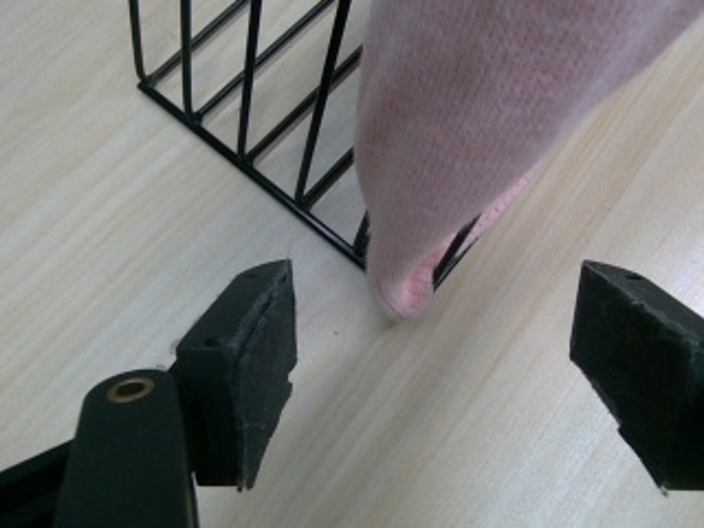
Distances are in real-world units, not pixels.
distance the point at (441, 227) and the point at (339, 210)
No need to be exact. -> 10 cm
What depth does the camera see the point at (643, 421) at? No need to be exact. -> 8 cm
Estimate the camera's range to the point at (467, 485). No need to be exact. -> 17 cm
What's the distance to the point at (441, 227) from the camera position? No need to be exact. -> 11 cm
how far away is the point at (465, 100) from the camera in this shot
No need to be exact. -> 8 cm
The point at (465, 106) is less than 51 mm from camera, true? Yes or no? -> no
